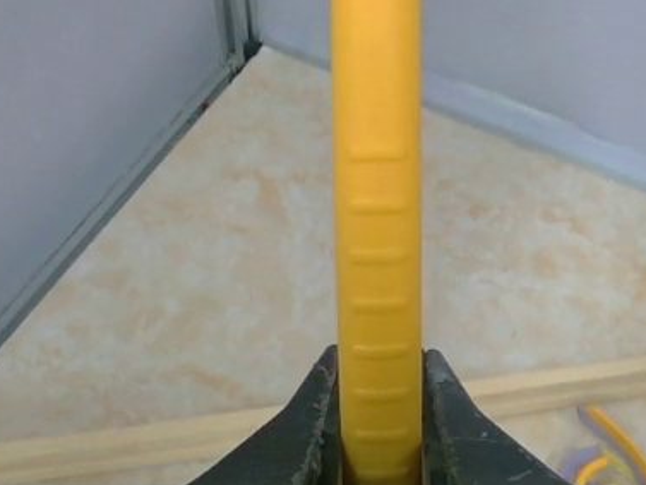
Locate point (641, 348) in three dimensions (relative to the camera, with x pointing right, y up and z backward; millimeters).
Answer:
(243, -81, -543)

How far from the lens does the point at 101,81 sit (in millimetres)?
621

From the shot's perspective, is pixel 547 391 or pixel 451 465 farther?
pixel 547 391

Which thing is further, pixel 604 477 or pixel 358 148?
pixel 604 477

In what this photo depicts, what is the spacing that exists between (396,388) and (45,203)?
563 mm

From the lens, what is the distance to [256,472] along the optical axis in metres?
0.086

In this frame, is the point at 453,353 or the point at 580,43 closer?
the point at 453,353

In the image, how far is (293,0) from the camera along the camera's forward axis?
719 mm

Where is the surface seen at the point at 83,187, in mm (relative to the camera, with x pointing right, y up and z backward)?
(-201, 46, -647)

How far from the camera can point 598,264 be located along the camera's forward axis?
0.588 meters

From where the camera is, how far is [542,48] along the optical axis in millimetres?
631

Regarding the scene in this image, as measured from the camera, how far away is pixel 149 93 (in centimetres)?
68.6

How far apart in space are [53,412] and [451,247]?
0.320 metres

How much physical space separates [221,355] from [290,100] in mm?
268

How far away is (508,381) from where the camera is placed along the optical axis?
0.479 m

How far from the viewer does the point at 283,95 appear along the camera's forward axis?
70.1 centimetres

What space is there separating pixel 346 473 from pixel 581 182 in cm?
59.0

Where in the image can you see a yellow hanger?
(379, 168)
